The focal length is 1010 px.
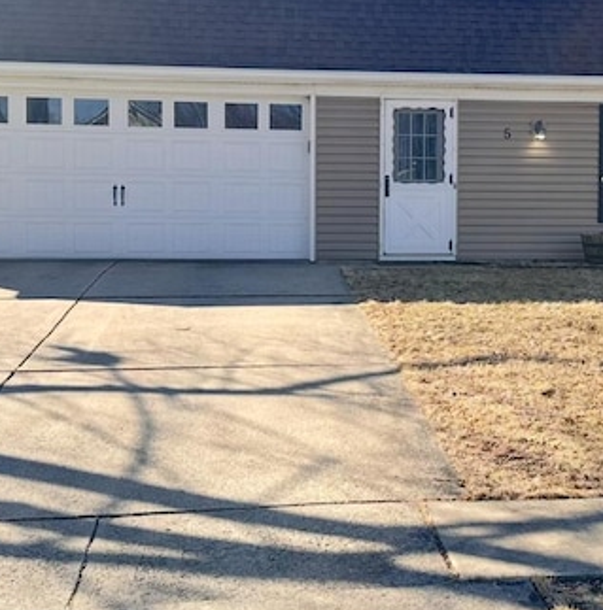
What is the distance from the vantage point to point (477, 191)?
13.2 meters

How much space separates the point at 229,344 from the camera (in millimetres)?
8218

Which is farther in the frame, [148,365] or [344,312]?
[344,312]

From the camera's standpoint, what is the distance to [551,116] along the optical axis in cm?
1312

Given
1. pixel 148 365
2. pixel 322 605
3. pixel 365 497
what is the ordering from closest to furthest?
1. pixel 322 605
2. pixel 365 497
3. pixel 148 365

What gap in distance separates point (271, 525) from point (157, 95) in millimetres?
9370

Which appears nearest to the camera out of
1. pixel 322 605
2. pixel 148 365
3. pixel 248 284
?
pixel 322 605

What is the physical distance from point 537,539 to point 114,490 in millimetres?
2033

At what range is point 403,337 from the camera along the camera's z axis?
8.26 meters

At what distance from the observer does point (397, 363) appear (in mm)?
7453

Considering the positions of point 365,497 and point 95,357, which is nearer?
point 365,497

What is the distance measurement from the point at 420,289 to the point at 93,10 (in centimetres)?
579

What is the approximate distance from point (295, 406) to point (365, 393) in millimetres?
544

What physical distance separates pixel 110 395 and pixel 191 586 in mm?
2938

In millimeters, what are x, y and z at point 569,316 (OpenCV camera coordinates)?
(2479, 105, 9187)

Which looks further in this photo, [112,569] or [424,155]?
[424,155]

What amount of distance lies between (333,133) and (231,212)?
1667mm

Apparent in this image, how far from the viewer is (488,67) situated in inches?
507

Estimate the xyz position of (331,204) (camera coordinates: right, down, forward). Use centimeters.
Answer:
(40, -130, 1315)

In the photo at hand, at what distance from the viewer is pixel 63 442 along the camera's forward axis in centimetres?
569

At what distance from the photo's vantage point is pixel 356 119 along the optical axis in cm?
1307

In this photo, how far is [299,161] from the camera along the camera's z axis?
43.1ft

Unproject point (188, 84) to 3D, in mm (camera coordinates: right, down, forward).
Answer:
(-1408, -2775, 12851)
